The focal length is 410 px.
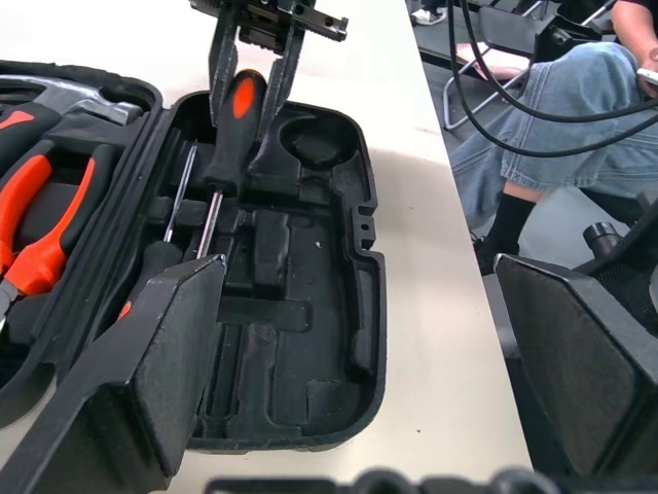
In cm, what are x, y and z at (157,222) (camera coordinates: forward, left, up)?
(22.4, 9.6, 1.4)

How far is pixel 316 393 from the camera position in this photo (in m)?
0.19

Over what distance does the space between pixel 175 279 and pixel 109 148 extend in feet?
0.67

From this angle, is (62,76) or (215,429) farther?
(62,76)

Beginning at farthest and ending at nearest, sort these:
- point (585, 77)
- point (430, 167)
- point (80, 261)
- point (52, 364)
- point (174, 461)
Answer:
point (585, 77), point (430, 167), point (80, 261), point (52, 364), point (174, 461)

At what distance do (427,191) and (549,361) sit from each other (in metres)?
0.25

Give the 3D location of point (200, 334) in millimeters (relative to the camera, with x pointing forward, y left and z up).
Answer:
(85, 27, -19)

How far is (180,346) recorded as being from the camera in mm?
73

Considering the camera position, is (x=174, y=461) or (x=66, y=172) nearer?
(x=174, y=461)

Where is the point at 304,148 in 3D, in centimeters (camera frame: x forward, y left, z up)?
(29.4, 1.8, 7.1)

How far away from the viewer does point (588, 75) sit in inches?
33.52

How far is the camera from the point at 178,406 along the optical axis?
71 millimetres

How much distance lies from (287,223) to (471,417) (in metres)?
0.14

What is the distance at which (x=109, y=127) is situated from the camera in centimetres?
26.0

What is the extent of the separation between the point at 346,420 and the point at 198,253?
113 mm

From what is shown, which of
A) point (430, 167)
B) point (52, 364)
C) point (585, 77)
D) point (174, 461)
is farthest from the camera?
point (585, 77)

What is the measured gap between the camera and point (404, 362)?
0.22 metres

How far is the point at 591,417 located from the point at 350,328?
150 millimetres

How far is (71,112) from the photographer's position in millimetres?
264

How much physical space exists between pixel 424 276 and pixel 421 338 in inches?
1.80

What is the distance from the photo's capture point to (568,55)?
2.881 ft

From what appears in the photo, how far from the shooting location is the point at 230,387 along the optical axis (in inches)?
7.18

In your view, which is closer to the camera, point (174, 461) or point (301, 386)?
point (174, 461)
